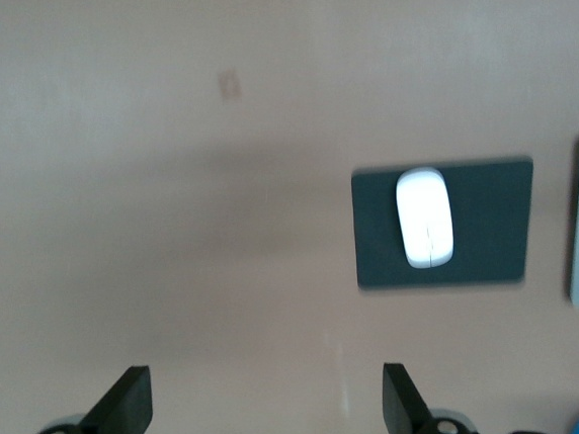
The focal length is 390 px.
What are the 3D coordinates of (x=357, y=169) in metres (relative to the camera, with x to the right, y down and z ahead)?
(0.081, -0.056, 0.466)

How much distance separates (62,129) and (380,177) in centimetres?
39.8

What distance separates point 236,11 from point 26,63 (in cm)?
26.3

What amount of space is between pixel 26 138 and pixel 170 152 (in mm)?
191

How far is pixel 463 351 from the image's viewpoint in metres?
0.53

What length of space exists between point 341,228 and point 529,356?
312mm

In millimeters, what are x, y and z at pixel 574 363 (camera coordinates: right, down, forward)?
(381, 196, 512)

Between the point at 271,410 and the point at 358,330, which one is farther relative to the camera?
the point at 271,410

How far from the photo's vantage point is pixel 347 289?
1.693 feet

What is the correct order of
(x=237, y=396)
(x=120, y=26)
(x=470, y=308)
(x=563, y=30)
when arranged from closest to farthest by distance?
(x=563, y=30) → (x=120, y=26) → (x=470, y=308) → (x=237, y=396)

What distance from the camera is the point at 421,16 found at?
0.41m

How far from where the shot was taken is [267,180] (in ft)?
1.58

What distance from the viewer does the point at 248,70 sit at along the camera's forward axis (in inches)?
17.53

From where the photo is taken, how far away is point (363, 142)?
0.46m

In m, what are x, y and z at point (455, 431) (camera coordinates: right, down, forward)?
(0.043, 0.056, 0.100)

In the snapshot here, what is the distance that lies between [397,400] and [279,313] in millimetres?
423

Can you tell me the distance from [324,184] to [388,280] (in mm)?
152

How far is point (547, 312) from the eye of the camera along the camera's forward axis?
0.49 metres

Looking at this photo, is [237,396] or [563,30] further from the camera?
[237,396]

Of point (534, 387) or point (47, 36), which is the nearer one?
point (47, 36)

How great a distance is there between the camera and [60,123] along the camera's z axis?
49.0cm

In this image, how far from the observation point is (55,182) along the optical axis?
1.693 feet

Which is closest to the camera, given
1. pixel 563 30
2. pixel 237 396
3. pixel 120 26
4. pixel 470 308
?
pixel 563 30
